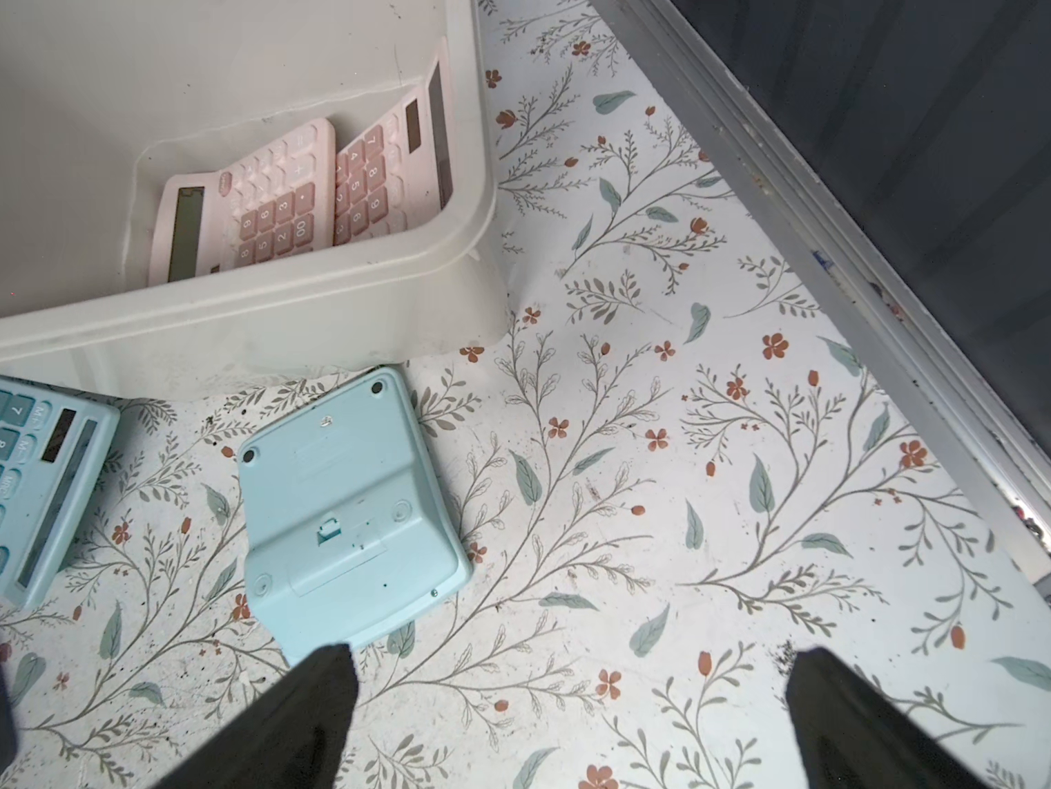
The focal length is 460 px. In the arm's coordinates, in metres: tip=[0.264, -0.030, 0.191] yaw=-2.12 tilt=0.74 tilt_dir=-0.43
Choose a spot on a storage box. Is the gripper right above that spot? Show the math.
Storage box: pixel (92, 99)
Going straight down, the gripper lands at: (610, 590)
Gap right in the image ≈ -0.326 m
Gap up in the image ≈ 0.275 m
Image right, in the arm's axes = (cos(yaw), sin(yaw)) = (cos(-2.12), sin(-2.12)) = (-0.522, -0.853)
Image up, in the arm's axes = (-sin(yaw), cos(yaw)) = (0.853, -0.522)
Move = gap right × image right + gap up × image up = -0.326 × (-0.522, -0.853) + 0.275 × (0.853, -0.522) = (0.405, 0.135) m
Goal = tip + move = (0.264, -0.030) + (0.405, 0.135) = (0.669, 0.105) m
Distance to move = √(0.405² + 0.135²) = 0.427 m
Lined up (within 0.02 m)? 0.427 ≥ 0.02, so no
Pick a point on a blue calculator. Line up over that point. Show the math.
Blue calculator: pixel (27, 470)
Going straight down, the gripper lands at: (610, 590)
Gap right in the image ≈ -0.381 m
Gap up in the image ≈ 0.063 m
Image right, in the arm's axes = (cos(yaw), sin(yaw)) = (cos(-2.12), sin(-2.12)) = (-0.522, -0.853)
Image up, in the arm's axes = (-sin(yaw), cos(yaw)) = (0.853, -0.522)
Move = gap right × image right + gap up × image up = -0.381 × (-0.522, -0.853) + 0.063 × (0.853, -0.522) = (0.253, 0.292) m
Goal = tip + move = (0.264, -0.030) + (0.253, 0.292) = (0.517, 0.262) m
Distance to move = √(0.253² + 0.292²) = 0.386 m
Lined up to begin with (within 0.02 m)? 0.386 ≥ 0.02, so no
